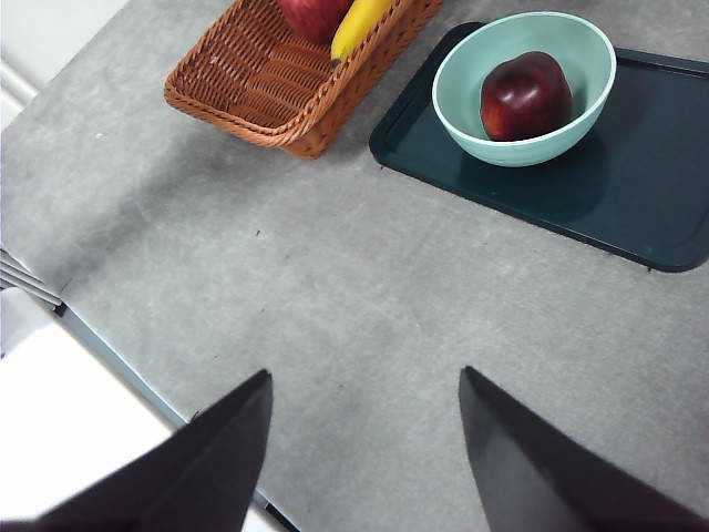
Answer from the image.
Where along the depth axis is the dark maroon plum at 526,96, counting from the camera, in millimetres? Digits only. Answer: 339
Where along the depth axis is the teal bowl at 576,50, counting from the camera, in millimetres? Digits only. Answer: 354
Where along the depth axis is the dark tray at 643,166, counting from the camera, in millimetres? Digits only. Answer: 342
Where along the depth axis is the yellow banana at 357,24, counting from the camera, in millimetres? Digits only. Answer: 445
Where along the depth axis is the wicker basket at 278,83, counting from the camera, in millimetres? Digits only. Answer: 512
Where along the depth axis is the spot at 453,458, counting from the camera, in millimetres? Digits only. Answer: 301
